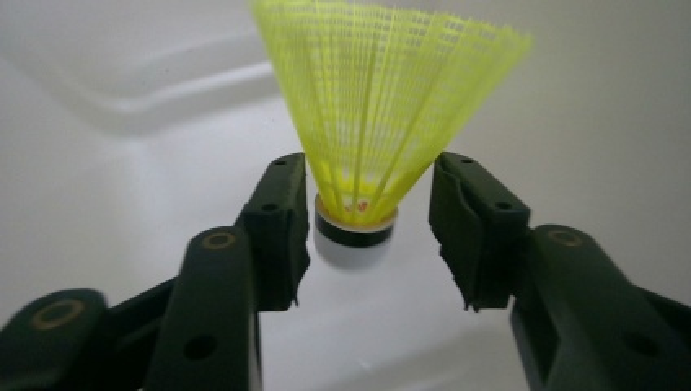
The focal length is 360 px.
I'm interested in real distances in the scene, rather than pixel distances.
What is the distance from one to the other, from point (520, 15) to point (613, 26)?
0.060m

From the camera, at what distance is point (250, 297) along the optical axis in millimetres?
62

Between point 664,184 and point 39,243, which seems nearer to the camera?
point 39,243

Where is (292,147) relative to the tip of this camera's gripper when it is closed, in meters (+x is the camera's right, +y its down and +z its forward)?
(-0.033, -0.021, 0.079)

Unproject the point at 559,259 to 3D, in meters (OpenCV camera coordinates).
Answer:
(0.042, 0.012, 0.068)

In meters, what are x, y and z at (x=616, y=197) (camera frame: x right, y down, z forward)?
(0.161, 0.001, 0.209)

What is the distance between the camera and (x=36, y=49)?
17.5cm

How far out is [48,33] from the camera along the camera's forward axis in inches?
6.94

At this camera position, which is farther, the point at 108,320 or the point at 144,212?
the point at 144,212

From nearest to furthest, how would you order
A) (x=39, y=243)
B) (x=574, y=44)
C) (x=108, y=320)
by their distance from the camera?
(x=108, y=320), (x=39, y=243), (x=574, y=44)

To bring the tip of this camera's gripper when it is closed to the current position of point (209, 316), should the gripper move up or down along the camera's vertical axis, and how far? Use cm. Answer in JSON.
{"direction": "down", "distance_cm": 2.4}

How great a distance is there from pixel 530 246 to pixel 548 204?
0.492ft

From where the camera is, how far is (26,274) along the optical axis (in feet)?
0.557

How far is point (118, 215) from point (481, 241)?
174 millimetres

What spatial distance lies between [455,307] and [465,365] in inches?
1.28

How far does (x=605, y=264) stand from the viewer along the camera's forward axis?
0.219 feet

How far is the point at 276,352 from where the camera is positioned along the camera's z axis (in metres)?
0.181

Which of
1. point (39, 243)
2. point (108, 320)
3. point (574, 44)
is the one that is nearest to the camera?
point (108, 320)

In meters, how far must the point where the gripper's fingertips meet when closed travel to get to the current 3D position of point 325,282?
0.094

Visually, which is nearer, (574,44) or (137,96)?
(137,96)

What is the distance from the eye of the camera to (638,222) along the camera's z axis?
0.687ft

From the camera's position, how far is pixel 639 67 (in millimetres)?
214

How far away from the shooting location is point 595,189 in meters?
0.208

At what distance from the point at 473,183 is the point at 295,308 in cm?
12.6

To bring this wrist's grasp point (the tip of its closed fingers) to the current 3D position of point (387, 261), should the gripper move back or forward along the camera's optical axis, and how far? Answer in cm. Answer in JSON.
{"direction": "forward", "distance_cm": 8.2}

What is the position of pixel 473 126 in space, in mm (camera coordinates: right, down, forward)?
(73, -40, 202)

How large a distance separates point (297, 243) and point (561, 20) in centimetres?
22.0
